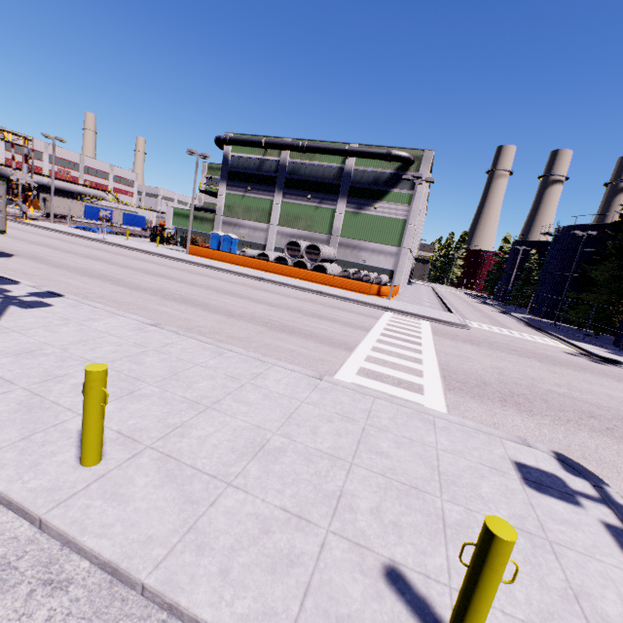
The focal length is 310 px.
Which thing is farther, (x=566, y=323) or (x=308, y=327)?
(x=566, y=323)

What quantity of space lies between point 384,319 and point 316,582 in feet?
52.7

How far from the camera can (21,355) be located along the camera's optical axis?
5746 mm

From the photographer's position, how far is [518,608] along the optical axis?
2930mm

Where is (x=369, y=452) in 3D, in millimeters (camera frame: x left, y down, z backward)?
(-908, 2205, -4883)

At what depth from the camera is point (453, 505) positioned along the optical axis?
4090mm

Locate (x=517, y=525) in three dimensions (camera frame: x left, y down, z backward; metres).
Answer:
(-2.62, 2.72, -3.97)

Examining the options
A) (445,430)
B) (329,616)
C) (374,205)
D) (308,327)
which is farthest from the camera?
(374,205)

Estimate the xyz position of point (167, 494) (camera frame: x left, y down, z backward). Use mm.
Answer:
(1575, 2013, -3418)

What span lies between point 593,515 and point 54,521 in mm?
6647

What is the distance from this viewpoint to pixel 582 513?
443 cm

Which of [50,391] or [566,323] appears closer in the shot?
[50,391]

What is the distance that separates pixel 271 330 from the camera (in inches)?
452

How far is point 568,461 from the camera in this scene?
18.7 ft

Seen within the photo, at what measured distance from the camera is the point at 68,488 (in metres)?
3.27

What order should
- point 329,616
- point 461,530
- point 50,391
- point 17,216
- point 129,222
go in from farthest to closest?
point 129,222
point 17,216
point 50,391
point 461,530
point 329,616

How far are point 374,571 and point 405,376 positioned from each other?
6.80 metres

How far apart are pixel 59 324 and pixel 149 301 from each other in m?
4.79

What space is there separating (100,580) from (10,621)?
1.81ft

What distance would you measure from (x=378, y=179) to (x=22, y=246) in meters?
30.9

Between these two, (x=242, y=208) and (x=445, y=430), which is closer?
(x=445, y=430)

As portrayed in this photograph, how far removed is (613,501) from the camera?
4.79m

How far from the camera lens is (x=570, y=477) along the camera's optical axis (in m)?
5.27
